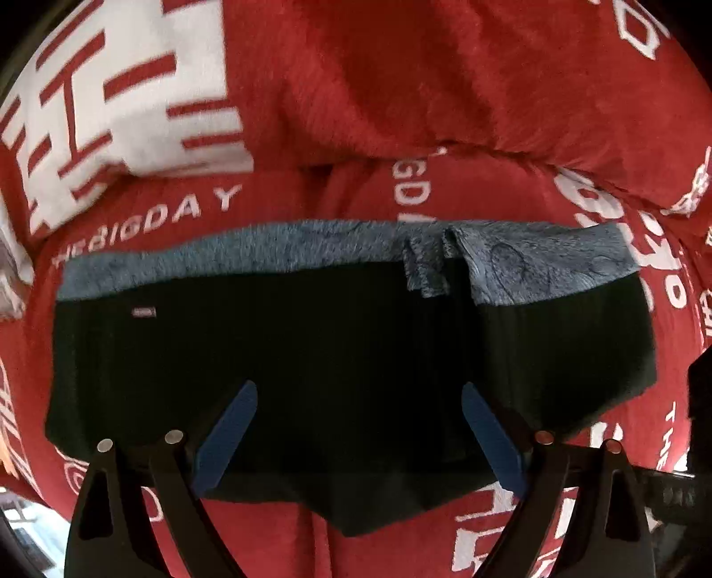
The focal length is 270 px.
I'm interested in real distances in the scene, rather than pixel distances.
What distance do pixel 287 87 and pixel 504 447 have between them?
23.7 centimetres

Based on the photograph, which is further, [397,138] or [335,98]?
[397,138]

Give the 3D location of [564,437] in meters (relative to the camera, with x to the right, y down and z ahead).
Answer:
(0.139, 0.091, 0.129)

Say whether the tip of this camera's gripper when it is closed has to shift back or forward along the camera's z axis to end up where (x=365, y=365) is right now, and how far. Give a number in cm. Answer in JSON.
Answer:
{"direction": "forward", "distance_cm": 3.7}

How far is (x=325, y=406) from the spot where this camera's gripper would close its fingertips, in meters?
0.046

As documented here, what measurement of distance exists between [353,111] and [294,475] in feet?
0.896

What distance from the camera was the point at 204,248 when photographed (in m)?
0.166

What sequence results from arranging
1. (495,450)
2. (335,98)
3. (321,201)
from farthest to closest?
(321,201)
(335,98)
(495,450)

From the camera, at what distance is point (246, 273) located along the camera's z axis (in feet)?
0.589

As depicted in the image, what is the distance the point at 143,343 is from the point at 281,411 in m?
0.115

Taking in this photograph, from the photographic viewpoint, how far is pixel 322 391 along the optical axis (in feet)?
0.534

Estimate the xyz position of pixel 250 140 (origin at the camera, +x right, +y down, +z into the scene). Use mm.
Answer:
(-91, -138, 190)

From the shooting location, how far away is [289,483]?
144mm

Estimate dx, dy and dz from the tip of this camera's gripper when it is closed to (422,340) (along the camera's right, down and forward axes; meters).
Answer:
(0.041, -0.011, 0.036)

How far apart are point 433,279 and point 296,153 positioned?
6.76 inches

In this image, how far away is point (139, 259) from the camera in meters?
0.161

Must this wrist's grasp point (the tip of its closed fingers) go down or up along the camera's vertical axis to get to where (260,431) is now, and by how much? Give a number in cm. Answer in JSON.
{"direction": "down", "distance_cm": 4.7}

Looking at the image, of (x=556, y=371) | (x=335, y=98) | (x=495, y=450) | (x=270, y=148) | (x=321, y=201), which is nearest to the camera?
(x=495, y=450)

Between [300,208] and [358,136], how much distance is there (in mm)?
86

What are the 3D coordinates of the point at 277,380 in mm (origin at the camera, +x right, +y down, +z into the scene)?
(-51, 49, 163)

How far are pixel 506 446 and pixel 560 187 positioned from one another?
33.0 centimetres

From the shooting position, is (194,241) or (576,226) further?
(576,226)

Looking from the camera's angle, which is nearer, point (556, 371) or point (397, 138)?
point (556, 371)

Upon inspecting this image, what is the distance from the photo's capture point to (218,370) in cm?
16.0

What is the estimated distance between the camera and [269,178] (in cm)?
24.6

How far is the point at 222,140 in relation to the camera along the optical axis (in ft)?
0.588

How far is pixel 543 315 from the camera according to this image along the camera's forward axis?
0.520ft
